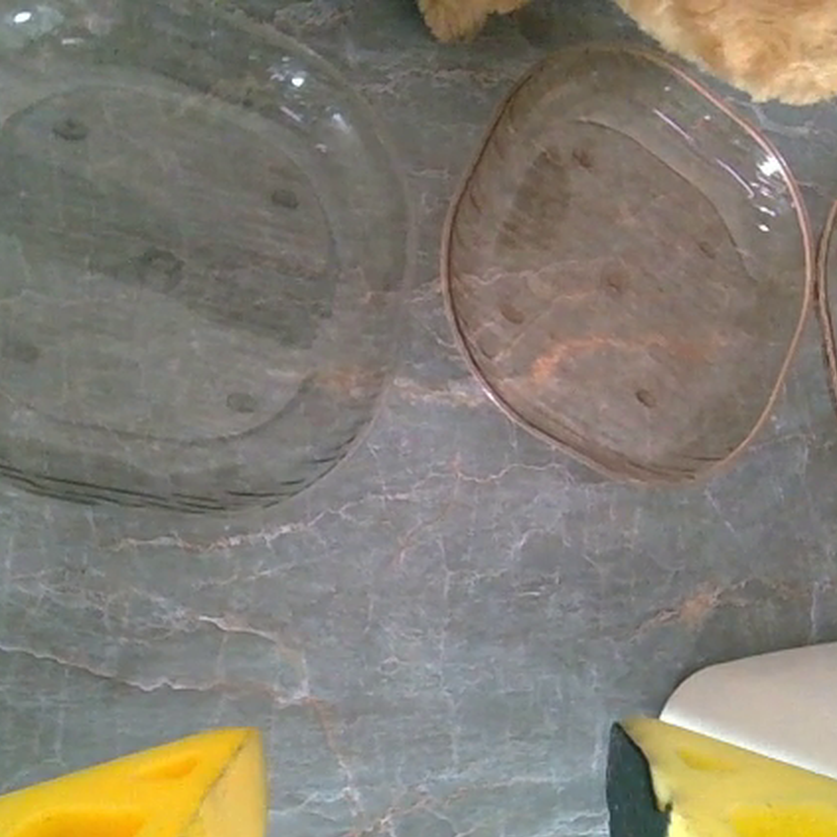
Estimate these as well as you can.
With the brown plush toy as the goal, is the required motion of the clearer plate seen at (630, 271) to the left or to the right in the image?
right

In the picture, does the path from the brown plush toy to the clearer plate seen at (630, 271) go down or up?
down

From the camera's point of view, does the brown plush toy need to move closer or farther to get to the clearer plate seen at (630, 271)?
farther

